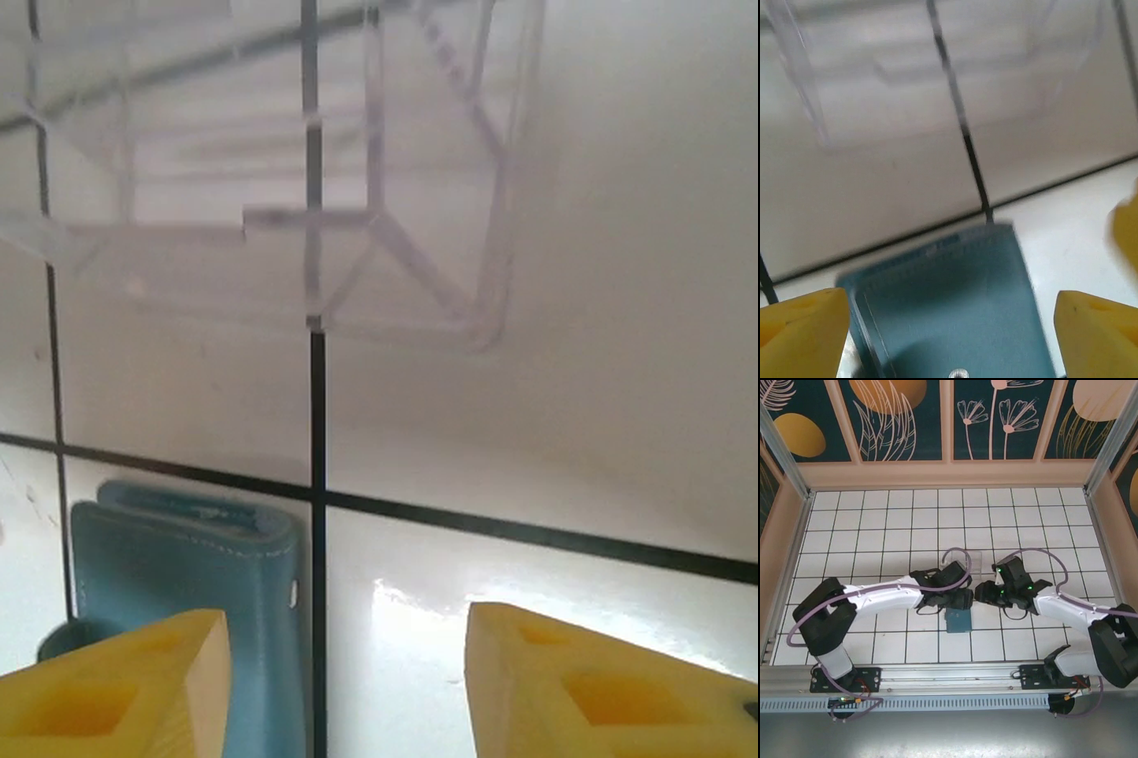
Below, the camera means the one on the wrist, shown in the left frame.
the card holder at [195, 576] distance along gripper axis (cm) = 4.5
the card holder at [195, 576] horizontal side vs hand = left
